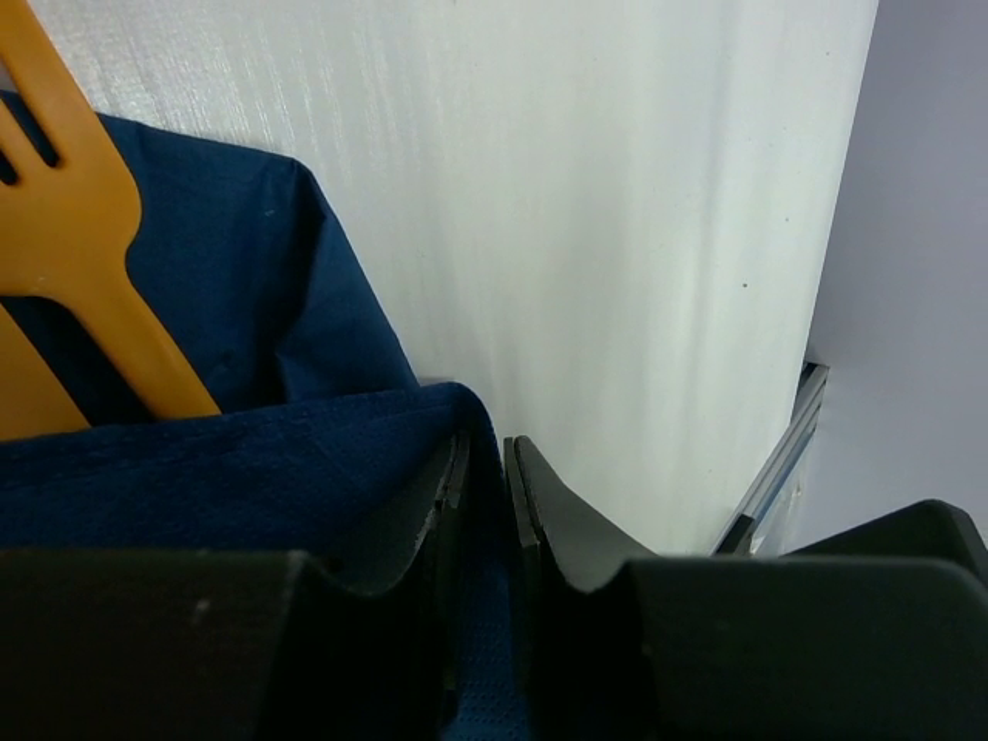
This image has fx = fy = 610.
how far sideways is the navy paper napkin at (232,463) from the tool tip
Left: 39 mm
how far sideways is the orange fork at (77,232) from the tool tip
Left: 48 mm
